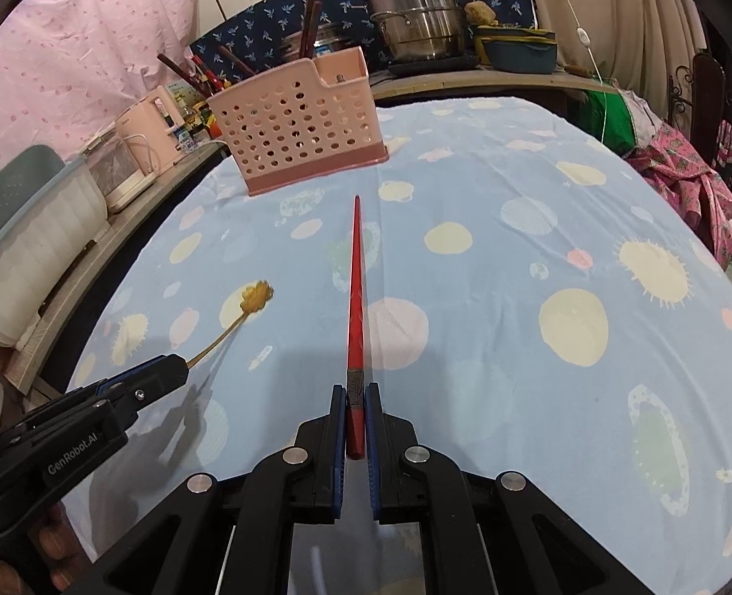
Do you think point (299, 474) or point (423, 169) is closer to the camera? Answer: point (299, 474)
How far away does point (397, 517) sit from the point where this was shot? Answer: approximately 6 cm
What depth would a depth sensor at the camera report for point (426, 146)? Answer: approximately 34 cm
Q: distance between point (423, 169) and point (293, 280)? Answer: approximately 18 cm
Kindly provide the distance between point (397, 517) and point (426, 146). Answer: approximately 37 cm
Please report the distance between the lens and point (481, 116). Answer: approximately 40 cm
